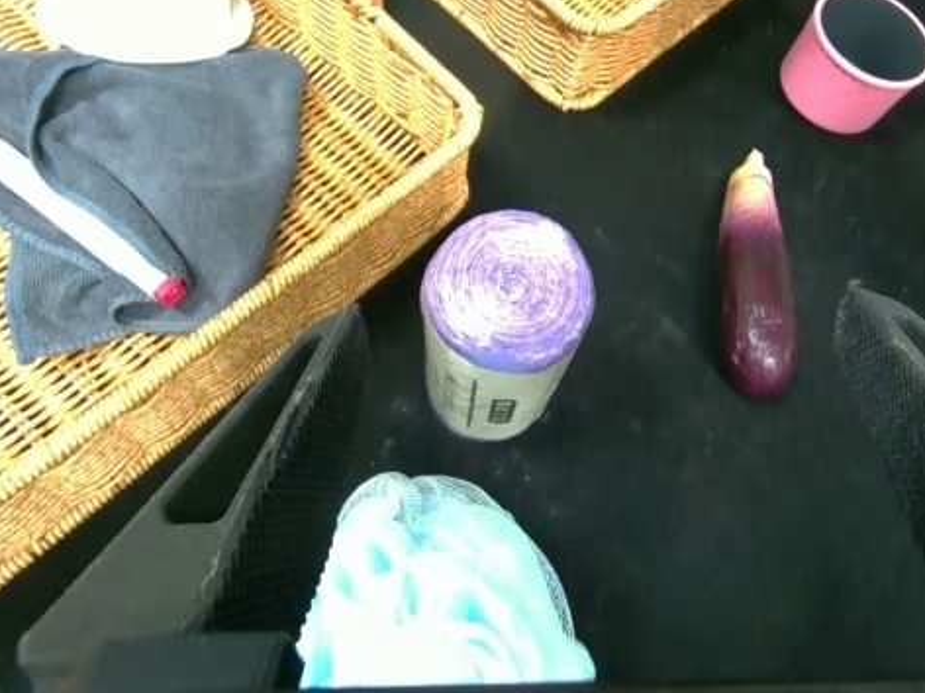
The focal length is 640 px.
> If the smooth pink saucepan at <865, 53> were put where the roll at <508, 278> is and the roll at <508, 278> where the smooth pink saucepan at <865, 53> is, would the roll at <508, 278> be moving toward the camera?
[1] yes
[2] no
2
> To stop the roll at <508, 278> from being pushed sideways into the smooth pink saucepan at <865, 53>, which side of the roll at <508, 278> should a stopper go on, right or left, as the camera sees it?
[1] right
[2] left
1
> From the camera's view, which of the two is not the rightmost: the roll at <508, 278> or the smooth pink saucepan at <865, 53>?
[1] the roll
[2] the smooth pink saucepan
1
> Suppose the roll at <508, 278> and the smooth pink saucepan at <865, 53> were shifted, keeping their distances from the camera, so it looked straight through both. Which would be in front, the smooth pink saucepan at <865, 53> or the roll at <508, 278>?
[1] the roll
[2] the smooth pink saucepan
1
